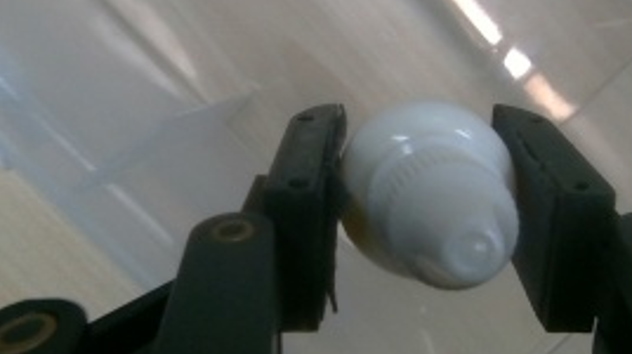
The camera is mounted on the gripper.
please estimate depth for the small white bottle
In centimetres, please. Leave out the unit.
7.3
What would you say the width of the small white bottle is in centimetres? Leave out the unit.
2.7
